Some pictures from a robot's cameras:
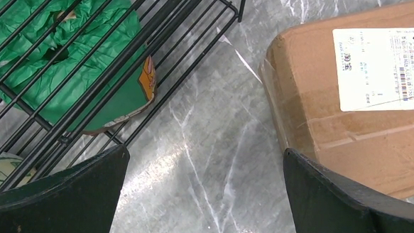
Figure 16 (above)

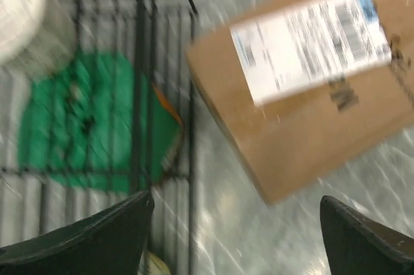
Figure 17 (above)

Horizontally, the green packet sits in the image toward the left.
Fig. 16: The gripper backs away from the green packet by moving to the right.
